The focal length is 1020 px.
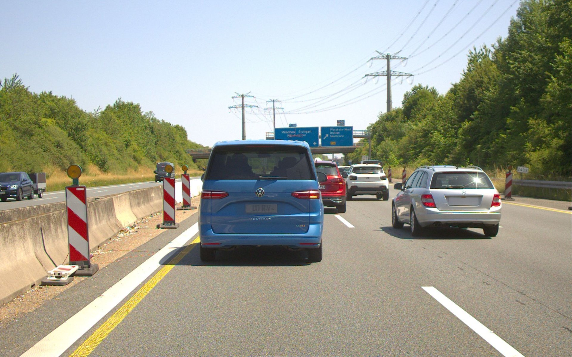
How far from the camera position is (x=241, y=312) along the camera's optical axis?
1050 centimetres

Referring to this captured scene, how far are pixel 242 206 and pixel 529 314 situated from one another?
222 inches

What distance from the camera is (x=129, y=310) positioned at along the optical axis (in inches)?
415

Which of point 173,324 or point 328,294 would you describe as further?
point 328,294

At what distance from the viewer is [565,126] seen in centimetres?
5388

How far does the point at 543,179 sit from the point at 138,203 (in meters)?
28.4

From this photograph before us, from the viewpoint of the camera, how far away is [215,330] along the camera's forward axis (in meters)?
9.35

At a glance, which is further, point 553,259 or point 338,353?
point 553,259

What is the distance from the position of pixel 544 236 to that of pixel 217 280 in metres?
9.97

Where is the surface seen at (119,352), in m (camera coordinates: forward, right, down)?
(8.33, -1.34, 1.44)

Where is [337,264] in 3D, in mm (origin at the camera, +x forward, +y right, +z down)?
(15308, 793, 1344)

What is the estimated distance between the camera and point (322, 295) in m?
11.8

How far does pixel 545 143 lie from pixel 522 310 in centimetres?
5111

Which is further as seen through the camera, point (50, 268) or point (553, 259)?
point (553, 259)

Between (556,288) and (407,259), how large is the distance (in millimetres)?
3852

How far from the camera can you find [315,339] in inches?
347

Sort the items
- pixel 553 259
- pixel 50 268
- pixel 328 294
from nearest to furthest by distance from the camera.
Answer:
pixel 328 294 → pixel 50 268 → pixel 553 259

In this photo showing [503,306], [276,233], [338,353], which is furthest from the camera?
[276,233]

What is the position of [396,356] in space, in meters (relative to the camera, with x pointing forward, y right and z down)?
(8.04, 0.89, 1.42)

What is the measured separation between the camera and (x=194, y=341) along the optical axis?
28.7 feet

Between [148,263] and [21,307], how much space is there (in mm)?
4766

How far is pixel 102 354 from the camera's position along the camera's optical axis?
26.7 ft

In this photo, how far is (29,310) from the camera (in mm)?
10583
